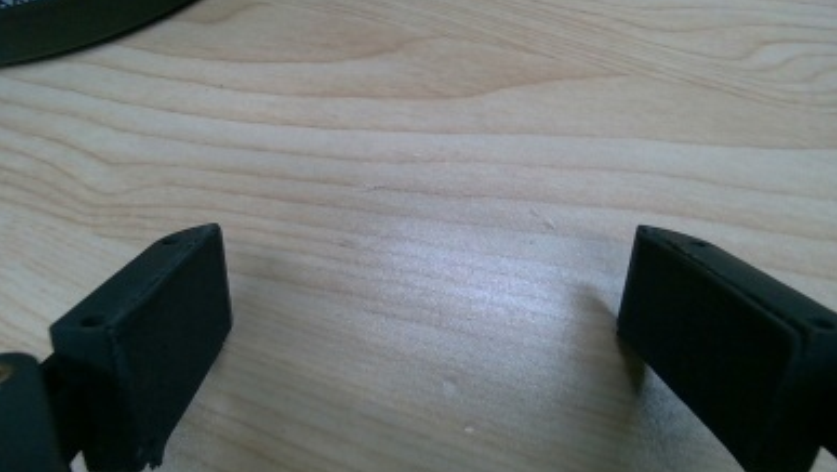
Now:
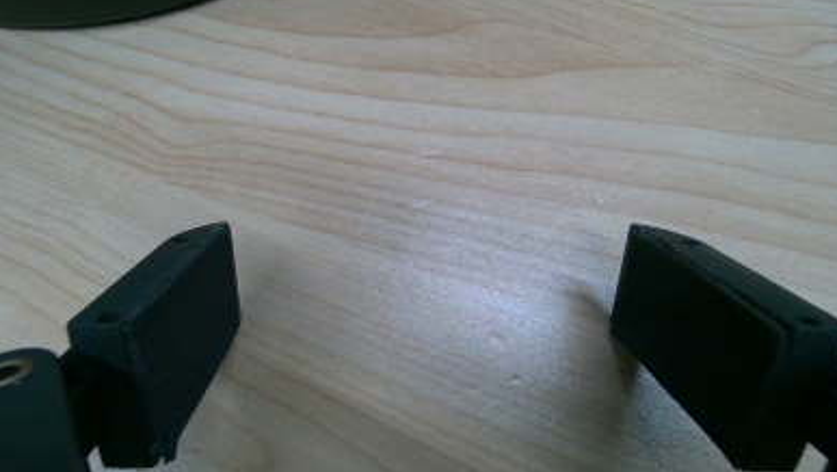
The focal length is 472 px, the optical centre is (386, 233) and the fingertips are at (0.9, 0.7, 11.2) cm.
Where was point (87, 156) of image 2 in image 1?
[8, 211]
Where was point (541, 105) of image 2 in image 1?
[489, 124]
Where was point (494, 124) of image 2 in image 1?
[440, 149]
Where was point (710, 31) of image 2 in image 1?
[657, 36]
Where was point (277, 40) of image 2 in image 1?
[211, 70]
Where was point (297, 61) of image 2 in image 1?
[232, 92]
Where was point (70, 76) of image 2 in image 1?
out of view
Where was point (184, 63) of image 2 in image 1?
[113, 101]
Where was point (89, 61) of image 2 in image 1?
[9, 105]
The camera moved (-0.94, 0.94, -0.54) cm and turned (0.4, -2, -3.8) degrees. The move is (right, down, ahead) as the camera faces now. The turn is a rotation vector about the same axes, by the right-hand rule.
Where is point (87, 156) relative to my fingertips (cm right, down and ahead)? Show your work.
In image 1: (8, 211)
Lens distortion: small
Without the rotation = (8, 211) rotated by (-0.4, 2, 3.8) degrees = (37, 191)
Parallax in x = 37 - 87 = -50 px
Pixels from centre = 37 - 386 = -349 px
Depth = (focal length · move right - pixels from centre · move ahead) / parallax = (472 · (-0.94) - (-349) · (-0.54)) / (-50) = (-443.68 - 188.46) / (-50) = -632.14 / (-50) = 12.6 cm
Right of the camera = (x - centre x) · depth / focal length = (87 - 386) · 12.6 / 472 = -8.0 cm
Down from the camera = (y - centre y) · depth / focal length = (156 - 233) · 12.6 / 472 = -2.1 cm
Offset = (right, down, depth) - fingertips = (-8.0, -2.1, 12.6) - (0.9, 0.7, 11.2) = (-8.9, -2.8, 1.4) cm
Between the fingers? no
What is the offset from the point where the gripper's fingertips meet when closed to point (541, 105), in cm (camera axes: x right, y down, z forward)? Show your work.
In image 1: (489, 124)
Lens distortion: small
Without the rotation = (489, 124) rotated by (-0.4, 2, 3.8) degrees = (513, 134)
Parallax in y = 134 - 105 = 29 px
Pixels from centre = 134 - 233 = -99 px
Depth = (focal length · move down - pixels from centre · move ahead) / parallax = (472 · 0.94 - (-99) · (-0.54)) / 29 = (443.68 - 53.46) / 29 = 390.22 / 29 = 13.5 cm
Right of the camera = (x - centre x) · depth / focal length = (541 - 386) · 13.5 / 472 = 4.4 cm
Down from the camera = (y - centre y) · depth / focal length = (105 - 233) · 13.5 / 472 = -3.7 cm
Offset = (right, down, depth) - fingertips = (4.4, -3.7, 13.5) - (0.9, 0.7, 11.2) = (3.5, -4.4, 2.3) cm
Between the fingers? no
